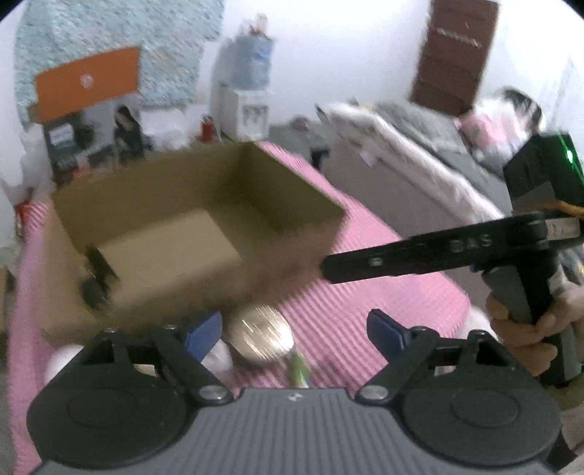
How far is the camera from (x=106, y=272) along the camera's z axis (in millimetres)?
288

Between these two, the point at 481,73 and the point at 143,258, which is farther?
the point at 481,73

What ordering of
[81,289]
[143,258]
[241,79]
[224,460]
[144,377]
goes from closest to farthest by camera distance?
[224,460] → [144,377] → [81,289] → [143,258] → [241,79]

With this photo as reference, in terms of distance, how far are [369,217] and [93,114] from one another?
1092mm

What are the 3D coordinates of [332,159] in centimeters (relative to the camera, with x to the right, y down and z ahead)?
(12.3, -30.0, 88.0)

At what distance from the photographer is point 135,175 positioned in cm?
31.3

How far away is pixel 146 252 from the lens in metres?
0.34

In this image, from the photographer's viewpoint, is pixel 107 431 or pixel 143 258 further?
pixel 143 258

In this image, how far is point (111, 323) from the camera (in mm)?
160

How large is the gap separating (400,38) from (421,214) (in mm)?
2479

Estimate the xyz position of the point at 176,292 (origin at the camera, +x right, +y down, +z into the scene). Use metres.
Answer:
(-0.090, 0.033, 0.192)

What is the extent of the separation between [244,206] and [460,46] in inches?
114.10

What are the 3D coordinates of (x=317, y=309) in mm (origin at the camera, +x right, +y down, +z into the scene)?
(26, 73, 325)

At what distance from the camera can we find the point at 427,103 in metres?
2.41

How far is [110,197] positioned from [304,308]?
11.71 inches

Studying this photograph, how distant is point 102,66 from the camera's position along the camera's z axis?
2.156ft

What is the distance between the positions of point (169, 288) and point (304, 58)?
2.20 m

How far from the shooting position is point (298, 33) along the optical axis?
61.97 inches

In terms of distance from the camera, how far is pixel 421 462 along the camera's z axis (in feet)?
0.12

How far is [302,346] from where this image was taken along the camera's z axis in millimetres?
286

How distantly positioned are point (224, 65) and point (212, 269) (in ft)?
6.12

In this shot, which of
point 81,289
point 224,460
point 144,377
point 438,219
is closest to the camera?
point 224,460

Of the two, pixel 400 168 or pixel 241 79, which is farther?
pixel 241 79
